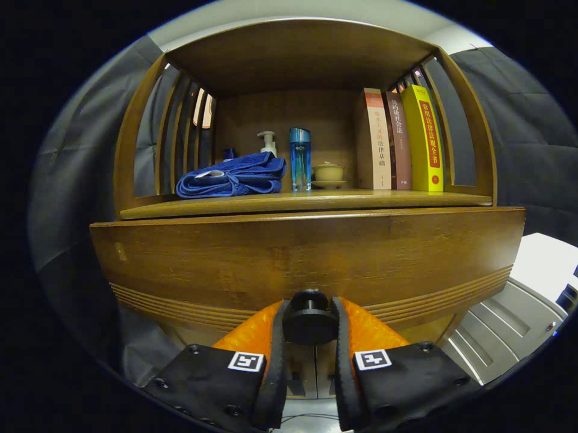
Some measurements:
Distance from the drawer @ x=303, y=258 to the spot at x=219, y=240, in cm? 8.1
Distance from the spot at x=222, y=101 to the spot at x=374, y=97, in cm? 48.1
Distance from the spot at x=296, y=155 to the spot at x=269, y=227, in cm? 38.3
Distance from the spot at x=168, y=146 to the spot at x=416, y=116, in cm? 52.9
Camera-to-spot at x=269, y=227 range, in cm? 17.2
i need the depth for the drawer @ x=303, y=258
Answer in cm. 17.2
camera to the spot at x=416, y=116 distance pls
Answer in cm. 29.7
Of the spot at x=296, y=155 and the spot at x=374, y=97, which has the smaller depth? spot at x=374, y=97
